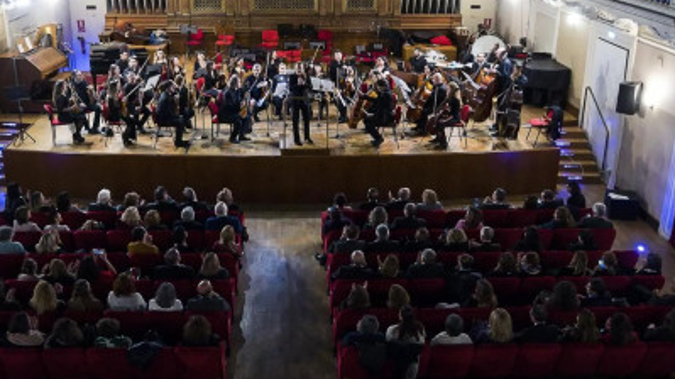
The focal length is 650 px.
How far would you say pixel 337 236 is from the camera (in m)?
10.1

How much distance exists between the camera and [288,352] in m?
8.71

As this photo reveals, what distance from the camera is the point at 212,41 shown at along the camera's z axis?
1887 cm

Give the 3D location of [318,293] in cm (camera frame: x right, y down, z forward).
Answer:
(-31, 147, 994)

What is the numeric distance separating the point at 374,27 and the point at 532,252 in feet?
39.4

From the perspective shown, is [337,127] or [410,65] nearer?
[337,127]

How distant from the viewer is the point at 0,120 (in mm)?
14185

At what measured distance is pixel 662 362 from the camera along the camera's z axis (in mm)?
8161

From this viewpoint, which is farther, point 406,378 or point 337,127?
point 337,127

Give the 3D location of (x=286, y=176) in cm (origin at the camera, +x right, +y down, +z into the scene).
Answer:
(-101, -31, 1252)

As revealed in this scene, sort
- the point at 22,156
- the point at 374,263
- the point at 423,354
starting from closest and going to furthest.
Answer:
the point at 423,354 < the point at 374,263 < the point at 22,156

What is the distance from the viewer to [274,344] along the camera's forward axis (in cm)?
886

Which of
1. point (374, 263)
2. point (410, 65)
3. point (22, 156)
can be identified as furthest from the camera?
point (410, 65)

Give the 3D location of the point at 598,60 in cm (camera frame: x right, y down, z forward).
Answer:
(552, -283, 1387)

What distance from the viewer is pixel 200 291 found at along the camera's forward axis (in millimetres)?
8007

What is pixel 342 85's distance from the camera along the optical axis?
13990 mm

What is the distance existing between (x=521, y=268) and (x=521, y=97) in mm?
6565

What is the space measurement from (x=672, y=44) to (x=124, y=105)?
32.7 feet

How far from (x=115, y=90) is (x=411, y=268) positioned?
7441mm

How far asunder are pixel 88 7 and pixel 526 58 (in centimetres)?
1310

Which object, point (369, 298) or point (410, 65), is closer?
point (369, 298)

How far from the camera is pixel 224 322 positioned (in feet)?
26.2

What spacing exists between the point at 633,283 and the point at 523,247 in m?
1.40
